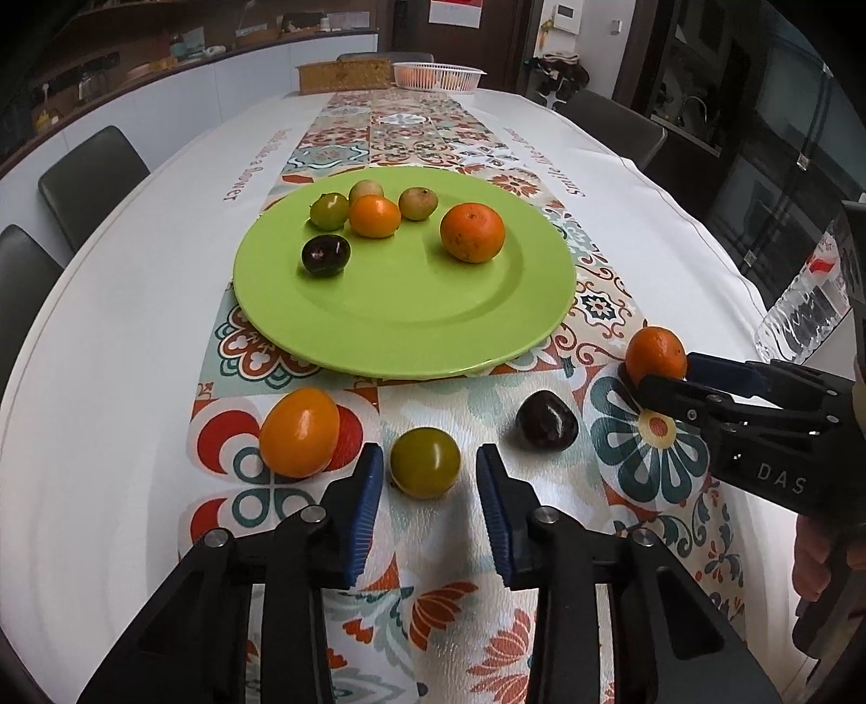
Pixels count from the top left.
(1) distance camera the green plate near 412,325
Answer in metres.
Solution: 0.167 metres
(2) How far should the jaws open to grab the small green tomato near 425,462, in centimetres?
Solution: 2.6 centimetres
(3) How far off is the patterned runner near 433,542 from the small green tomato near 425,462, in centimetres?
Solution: 3.6 centimetres
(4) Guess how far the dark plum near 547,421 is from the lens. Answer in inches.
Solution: 5.1 inches
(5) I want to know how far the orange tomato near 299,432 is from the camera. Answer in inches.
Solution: 4.5 inches
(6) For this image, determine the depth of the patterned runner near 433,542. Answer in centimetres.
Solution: 11.9 centimetres
